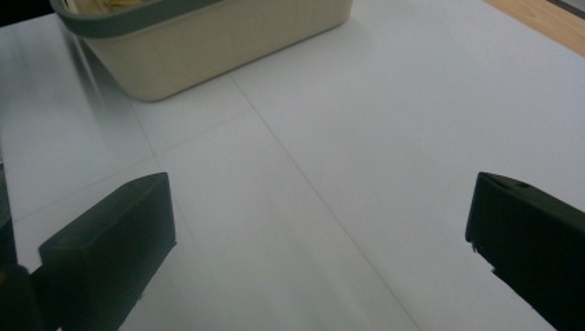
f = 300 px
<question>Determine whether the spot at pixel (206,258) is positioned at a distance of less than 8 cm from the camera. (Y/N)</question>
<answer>N</answer>
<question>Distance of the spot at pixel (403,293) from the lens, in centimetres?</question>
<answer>Estimated at 18.7 cm.</answer>
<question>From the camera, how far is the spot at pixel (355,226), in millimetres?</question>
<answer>That's 210 mm.</answer>
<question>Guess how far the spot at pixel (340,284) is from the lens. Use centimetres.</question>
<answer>Around 19.0 cm.</answer>
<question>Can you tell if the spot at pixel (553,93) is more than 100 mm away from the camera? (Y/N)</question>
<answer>Y</answer>
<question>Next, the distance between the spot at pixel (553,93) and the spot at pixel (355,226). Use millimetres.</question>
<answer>Straight line: 227 mm.</answer>
